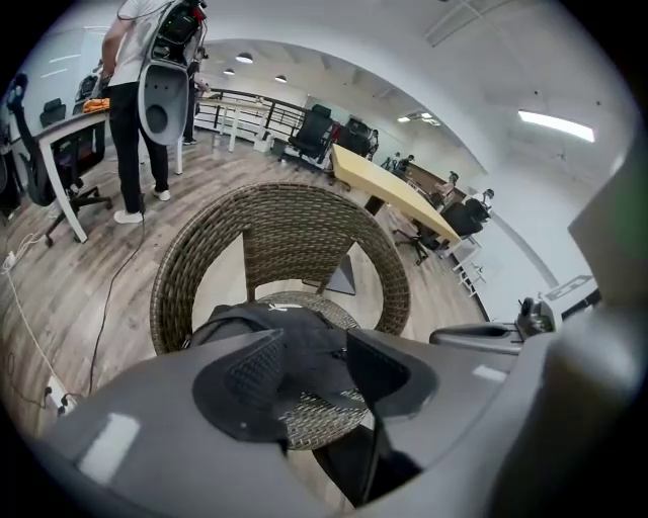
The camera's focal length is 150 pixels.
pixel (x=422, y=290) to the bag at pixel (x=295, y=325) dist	171 centimeters
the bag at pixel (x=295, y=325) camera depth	30 centimeters
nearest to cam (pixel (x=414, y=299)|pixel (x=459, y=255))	Pixel (x=414, y=299)
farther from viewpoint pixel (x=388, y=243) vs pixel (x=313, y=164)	Pixel (x=313, y=164)
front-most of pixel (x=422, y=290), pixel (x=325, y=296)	Pixel (x=325, y=296)
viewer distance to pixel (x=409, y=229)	272 centimeters
